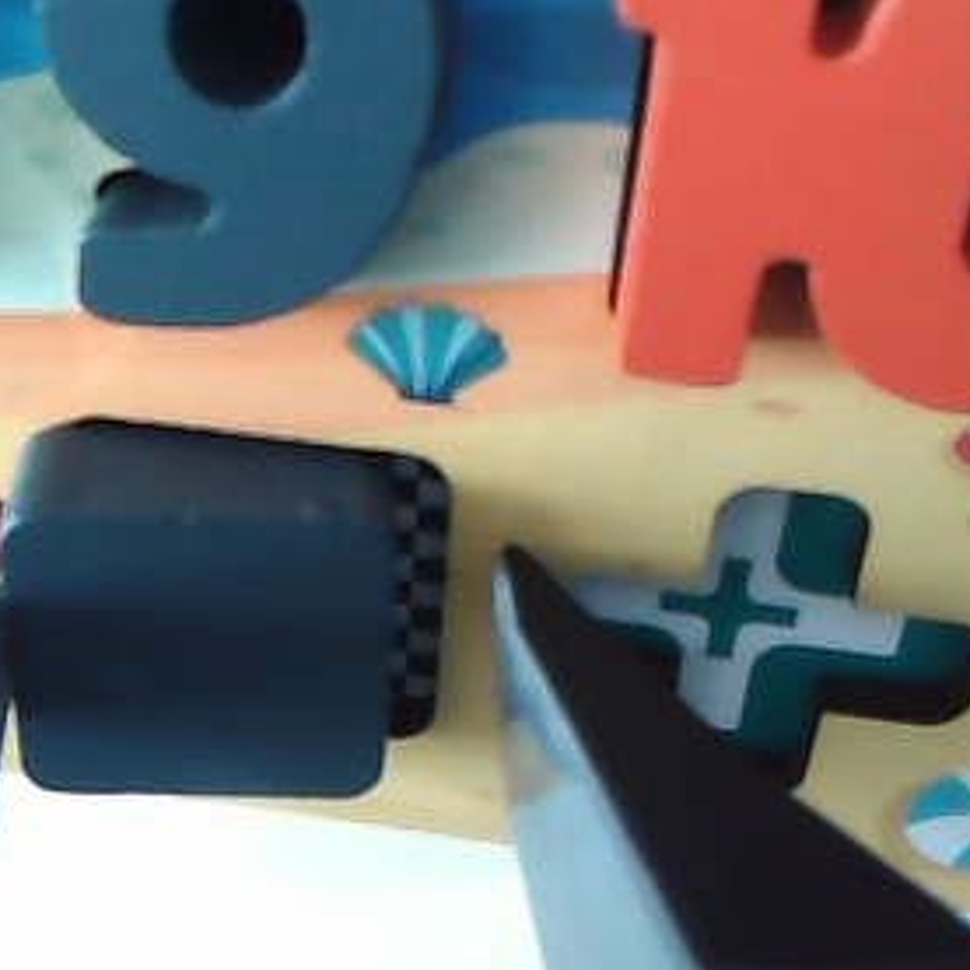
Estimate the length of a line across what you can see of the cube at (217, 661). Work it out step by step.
Physical size ≈ 2.9 cm
Endpoints: (212, 795), (228, 435)
Size in the image = √((228 − 212)² + (795 − 435)²) = 360 px
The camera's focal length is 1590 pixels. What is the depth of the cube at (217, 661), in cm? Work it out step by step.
Depth = focal length × physical size ÷ size in the image = 1590 × 2.9 ÷ 360 = 12.8 cm
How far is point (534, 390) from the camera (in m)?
0.127
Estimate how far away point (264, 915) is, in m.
0.169
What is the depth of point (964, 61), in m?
0.099
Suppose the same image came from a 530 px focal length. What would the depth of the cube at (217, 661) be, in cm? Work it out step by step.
Depth = focal length × physical size ÷ size in the image = 530 × 2.9 ÷ 360 = 4.3 cm
